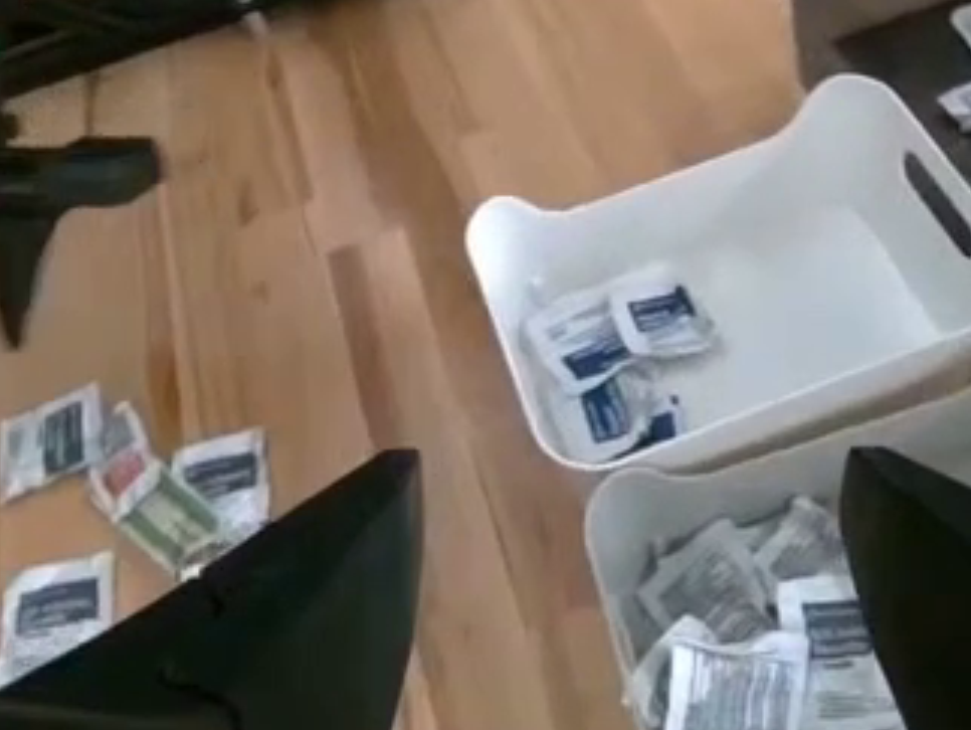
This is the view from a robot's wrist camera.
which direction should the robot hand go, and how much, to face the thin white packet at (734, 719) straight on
Depth aside, aligning with the thin white packet at (734, 719) needs a move of 5.0 centimetres right and 18.6 centimetres down.
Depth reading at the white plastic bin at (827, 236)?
Judging by eye, the white plastic bin at (827, 236) is 47.2 centimetres from the camera.
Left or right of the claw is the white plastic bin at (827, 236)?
From the hand's current position, the white plastic bin at (827, 236) is to the right.
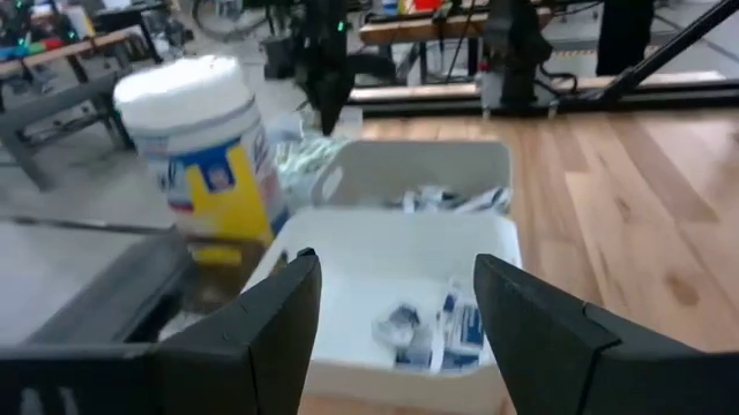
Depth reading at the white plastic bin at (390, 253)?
Judging by eye, the white plastic bin at (390, 253) is 35.5 centimetres from the camera.
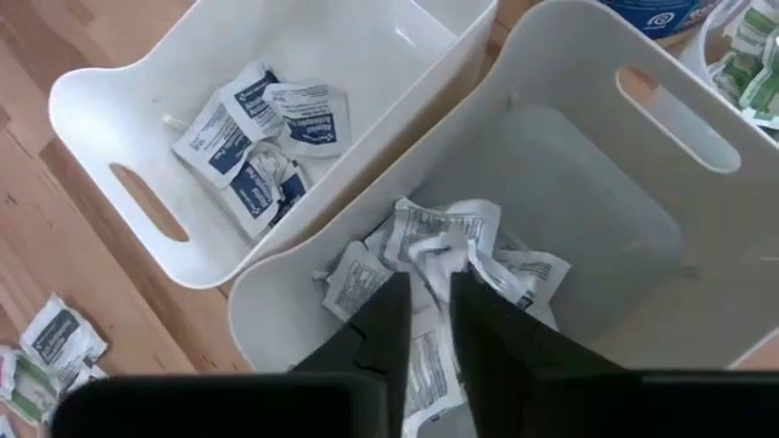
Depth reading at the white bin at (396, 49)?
Judging by eye, the white bin at (396, 49) is 24.2 centimetres from the camera.
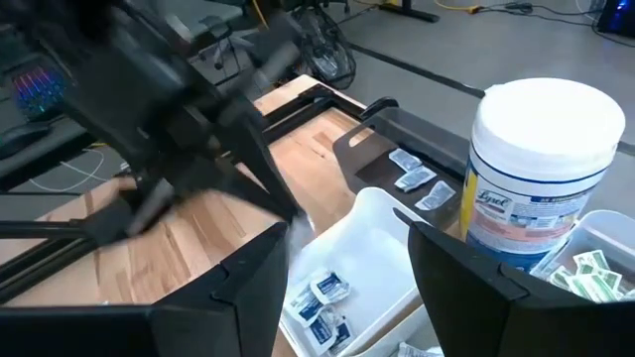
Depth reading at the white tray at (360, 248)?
Judging by eye, the white tray at (360, 248) is 44.6 centimetres from the camera.
